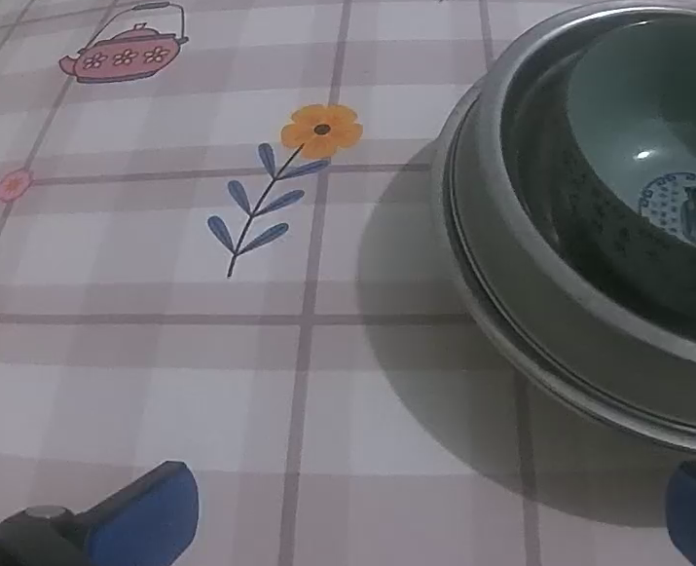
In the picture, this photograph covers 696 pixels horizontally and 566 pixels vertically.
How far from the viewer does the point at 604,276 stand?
8.05 inches

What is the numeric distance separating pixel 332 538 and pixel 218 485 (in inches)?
1.61

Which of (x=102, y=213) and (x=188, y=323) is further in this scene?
(x=102, y=213)

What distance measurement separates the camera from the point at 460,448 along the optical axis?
225 mm

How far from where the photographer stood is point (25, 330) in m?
0.27

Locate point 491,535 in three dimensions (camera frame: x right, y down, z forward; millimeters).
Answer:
(42, 76, 207)

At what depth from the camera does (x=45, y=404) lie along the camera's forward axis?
247 mm

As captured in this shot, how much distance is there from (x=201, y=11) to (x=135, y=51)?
1.83 inches

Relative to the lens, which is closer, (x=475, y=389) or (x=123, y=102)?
(x=475, y=389)

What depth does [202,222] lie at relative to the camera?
11.51 inches

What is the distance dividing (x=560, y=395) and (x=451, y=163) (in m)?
0.09

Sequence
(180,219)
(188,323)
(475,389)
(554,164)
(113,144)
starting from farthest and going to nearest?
(113,144) > (180,219) > (188,323) > (475,389) > (554,164)

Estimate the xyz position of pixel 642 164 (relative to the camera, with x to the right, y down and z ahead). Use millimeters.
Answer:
(111, -46, 258)

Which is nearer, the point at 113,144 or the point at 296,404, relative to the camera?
the point at 296,404

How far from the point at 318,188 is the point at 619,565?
186mm

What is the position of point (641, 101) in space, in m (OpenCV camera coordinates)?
(0.109, -0.069, 0.252)

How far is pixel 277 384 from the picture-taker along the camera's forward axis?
0.24 metres

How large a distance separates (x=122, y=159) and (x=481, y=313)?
0.19m

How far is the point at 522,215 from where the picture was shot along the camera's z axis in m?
0.21

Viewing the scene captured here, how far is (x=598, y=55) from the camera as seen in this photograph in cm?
23.0

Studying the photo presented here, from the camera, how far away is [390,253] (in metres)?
0.27

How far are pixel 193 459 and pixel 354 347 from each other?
2.66 inches

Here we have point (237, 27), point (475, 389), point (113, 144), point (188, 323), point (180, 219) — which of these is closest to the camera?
point (475, 389)
